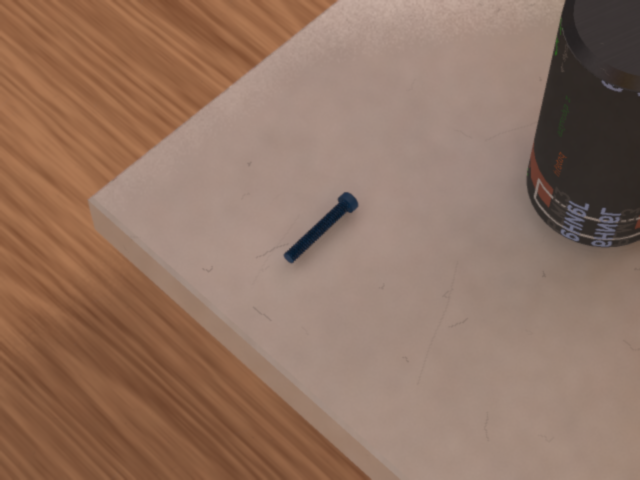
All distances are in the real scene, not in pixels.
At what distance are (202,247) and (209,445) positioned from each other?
664mm

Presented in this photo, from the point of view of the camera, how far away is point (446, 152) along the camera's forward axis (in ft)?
2.25

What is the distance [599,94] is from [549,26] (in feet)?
0.54

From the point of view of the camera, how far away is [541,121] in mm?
626

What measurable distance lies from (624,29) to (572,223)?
10.8cm

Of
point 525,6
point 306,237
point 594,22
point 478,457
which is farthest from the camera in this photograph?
point 525,6

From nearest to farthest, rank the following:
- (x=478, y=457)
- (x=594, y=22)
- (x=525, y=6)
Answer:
(x=594, y=22)
(x=478, y=457)
(x=525, y=6)

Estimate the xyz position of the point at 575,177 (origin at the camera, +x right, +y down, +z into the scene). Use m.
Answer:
(0.107, -0.026, 0.618)

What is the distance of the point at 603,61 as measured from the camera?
22.02 inches

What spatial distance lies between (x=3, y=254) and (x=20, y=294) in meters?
0.05

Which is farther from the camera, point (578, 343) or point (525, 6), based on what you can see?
point (525, 6)

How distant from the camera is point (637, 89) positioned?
557 mm

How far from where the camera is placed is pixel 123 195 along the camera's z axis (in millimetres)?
673

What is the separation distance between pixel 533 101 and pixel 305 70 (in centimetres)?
11.0

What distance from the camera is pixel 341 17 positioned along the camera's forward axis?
0.73 metres

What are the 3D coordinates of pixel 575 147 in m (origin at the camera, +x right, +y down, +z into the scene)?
(0.104, -0.038, 0.603)

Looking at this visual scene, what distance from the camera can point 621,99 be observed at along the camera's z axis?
56.4 cm

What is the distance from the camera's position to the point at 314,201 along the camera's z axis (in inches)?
26.43

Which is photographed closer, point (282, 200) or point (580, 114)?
point (580, 114)

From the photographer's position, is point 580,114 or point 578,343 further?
point 578,343

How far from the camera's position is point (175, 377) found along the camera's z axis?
1331mm

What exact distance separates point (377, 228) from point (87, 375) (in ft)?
2.36

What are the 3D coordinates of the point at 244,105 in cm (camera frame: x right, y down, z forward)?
(-3.6, -6.4, 69.9)
